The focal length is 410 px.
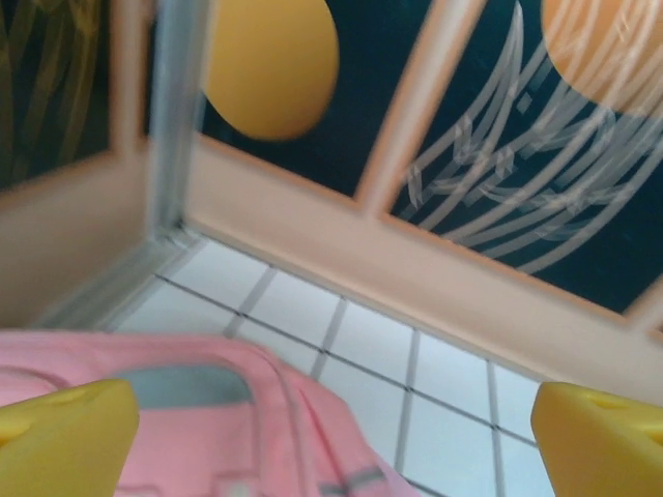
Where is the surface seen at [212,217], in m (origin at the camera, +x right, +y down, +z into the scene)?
(-0.161, -0.046, 0.566)

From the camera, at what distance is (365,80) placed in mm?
432

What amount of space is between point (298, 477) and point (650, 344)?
1.517ft

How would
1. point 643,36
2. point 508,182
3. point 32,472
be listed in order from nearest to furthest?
point 32,472 < point 643,36 < point 508,182

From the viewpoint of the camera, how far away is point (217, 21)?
441mm

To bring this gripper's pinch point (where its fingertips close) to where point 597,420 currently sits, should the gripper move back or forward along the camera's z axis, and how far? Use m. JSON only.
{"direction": "back", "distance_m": 0.021}

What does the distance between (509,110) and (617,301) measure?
0.859 ft

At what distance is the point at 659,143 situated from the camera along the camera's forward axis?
387mm

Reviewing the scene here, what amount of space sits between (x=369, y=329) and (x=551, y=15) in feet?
1.201

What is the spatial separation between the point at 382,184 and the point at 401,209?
0.038 m

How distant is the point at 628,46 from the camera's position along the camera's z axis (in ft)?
1.176

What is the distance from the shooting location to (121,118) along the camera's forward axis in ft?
1.370

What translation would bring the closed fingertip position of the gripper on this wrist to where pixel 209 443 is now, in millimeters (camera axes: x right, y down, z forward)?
(-78, 88, 165)

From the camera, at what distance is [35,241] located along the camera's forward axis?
1.182 ft

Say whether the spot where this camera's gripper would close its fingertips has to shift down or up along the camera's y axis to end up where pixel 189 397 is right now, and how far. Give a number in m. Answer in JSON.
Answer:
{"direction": "down", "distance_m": 0.066}

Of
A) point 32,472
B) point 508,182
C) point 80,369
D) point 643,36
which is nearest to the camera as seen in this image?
point 32,472

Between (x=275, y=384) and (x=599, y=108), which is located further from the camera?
(x=599, y=108)

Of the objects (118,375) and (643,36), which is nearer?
(118,375)

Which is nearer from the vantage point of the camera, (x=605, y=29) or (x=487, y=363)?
(x=605, y=29)

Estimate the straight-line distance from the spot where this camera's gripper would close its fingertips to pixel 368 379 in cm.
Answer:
35.6

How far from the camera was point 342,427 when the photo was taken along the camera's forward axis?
1.017 ft

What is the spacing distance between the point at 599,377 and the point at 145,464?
0.540m

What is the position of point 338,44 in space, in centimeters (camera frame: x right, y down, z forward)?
(0.9, -21.4, 42.1)

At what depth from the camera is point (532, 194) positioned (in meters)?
0.442

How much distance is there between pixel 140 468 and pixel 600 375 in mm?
542

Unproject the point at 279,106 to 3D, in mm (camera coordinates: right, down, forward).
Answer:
(-58, -167, 471)

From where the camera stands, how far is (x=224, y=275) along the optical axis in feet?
1.616
